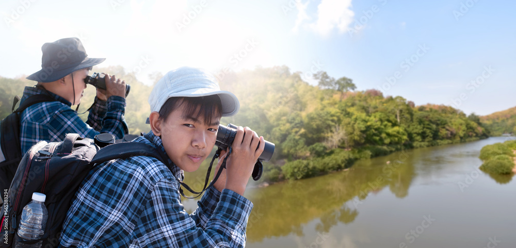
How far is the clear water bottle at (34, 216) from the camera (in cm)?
56.4
